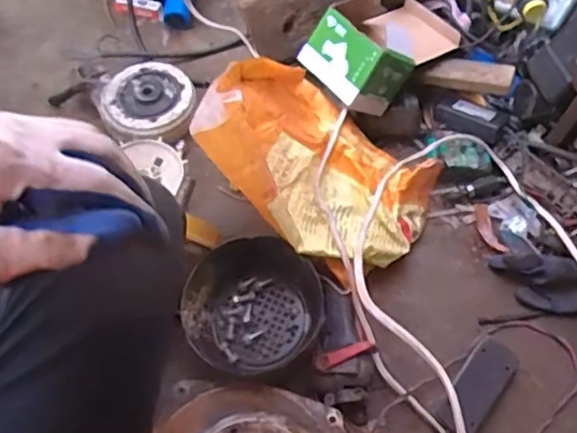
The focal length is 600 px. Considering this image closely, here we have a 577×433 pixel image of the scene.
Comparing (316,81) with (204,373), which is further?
(316,81)

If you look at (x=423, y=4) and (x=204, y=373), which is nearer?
(x=204, y=373)

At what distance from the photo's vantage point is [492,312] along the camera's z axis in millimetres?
831

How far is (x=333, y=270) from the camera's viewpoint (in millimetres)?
815

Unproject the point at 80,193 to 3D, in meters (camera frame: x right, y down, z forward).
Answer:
(-0.101, -0.012, 0.298)

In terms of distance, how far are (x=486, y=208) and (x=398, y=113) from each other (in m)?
0.20

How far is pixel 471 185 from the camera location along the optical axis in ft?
2.97

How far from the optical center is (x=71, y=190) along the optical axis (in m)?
0.30

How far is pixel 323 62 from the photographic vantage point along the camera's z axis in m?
0.88

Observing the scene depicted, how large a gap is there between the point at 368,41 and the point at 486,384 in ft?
1.59

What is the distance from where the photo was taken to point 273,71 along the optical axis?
0.82 metres

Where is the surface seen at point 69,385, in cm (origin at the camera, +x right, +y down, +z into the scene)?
(-15.6, 11.9, 45.0)

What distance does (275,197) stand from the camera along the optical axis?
725 millimetres

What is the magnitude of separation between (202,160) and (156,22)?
32.8cm

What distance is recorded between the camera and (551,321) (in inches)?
32.48

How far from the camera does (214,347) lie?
816 mm

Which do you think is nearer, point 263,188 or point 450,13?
point 263,188

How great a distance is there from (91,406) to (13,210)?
21.6 cm

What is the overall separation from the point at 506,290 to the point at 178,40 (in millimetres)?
704

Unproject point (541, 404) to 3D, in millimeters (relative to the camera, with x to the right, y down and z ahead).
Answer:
(328, 241, 782)

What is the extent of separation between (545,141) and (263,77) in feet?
1.48
